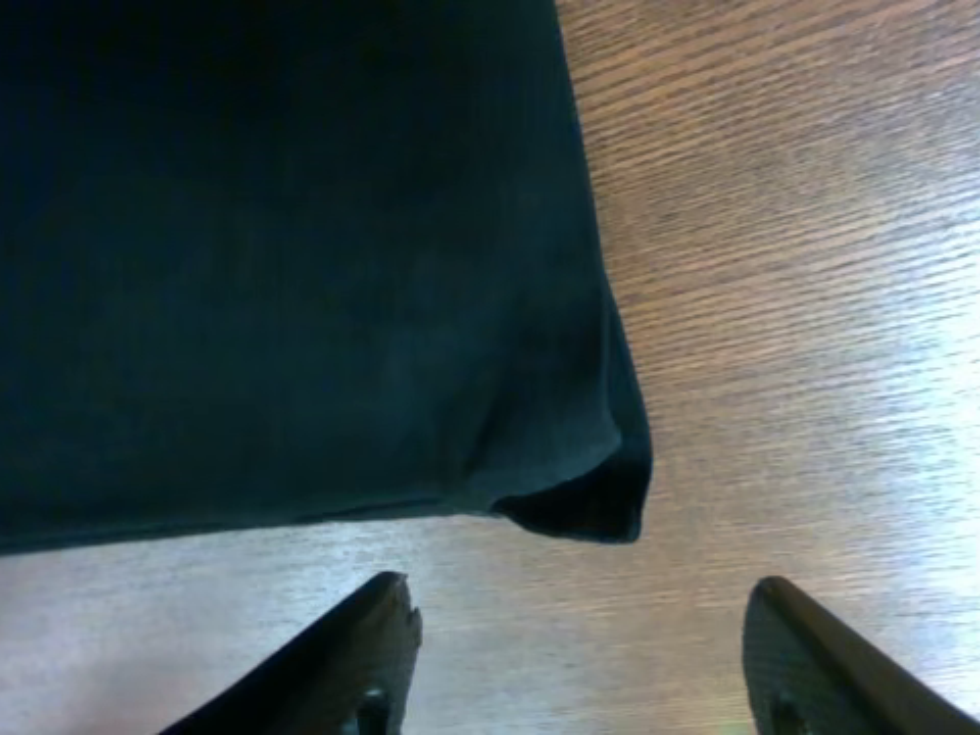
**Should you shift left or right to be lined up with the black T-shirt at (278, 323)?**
Hmm, left.

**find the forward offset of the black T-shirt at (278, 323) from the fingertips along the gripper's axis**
104 millimeters.

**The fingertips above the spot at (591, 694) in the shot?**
Yes.

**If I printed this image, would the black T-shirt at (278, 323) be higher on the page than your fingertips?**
Yes.

